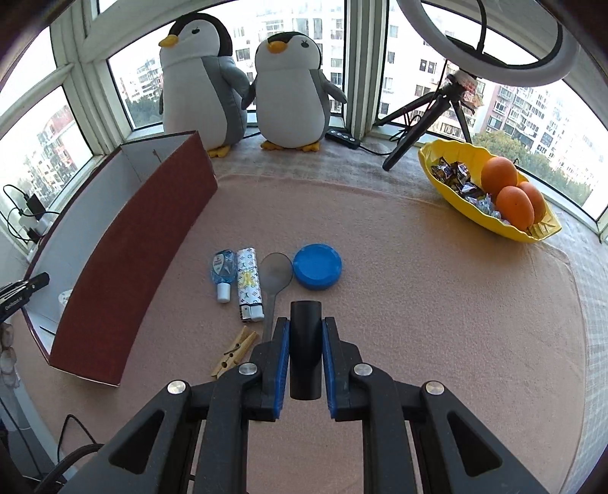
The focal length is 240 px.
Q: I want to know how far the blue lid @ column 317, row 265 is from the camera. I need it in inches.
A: The camera is 9.3 inches from the blue lid @ column 317, row 265.
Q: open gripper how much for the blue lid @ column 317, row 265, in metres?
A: My estimate is 0.048 metres.
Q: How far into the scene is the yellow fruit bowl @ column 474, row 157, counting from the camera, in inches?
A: The camera is 12.5 inches from the yellow fruit bowl @ column 474, row 157.
